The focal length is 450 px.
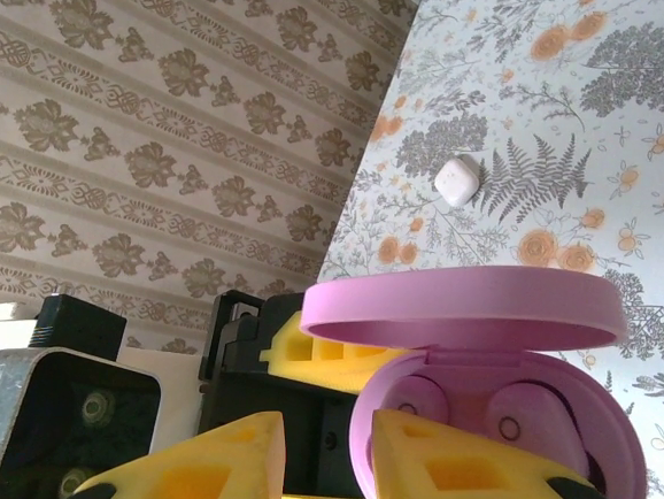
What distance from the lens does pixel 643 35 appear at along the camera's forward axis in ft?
1.382

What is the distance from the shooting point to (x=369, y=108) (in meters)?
0.812

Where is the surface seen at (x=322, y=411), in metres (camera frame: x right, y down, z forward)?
(-0.004, 0.061, 0.167)

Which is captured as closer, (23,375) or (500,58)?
(23,375)

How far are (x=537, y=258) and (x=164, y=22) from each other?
56.8 centimetres

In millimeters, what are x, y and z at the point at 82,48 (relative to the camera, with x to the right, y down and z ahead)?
(-325, -261, 576)

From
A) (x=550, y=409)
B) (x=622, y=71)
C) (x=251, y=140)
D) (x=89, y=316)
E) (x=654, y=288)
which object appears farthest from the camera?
(x=251, y=140)

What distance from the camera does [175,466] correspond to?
69 mm

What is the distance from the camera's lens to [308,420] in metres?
0.162

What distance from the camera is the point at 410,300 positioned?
0.071 m

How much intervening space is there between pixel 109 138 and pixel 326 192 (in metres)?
0.359

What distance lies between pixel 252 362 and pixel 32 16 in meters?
0.618

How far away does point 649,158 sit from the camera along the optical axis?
0.386m

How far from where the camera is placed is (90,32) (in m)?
0.577

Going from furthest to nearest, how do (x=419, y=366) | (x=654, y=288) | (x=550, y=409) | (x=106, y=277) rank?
1. (x=106, y=277)
2. (x=654, y=288)
3. (x=419, y=366)
4. (x=550, y=409)

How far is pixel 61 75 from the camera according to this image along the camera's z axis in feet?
1.872

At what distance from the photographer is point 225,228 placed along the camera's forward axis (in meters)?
0.727

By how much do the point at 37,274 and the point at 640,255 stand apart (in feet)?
2.299

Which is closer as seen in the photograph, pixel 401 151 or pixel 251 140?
pixel 401 151

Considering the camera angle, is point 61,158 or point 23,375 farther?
point 61,158

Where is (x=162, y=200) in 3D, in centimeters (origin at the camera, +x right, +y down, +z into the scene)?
(-25.5, -7.3, 66.9)

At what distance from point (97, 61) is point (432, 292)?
26.09 inches

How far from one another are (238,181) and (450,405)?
26.15 inches
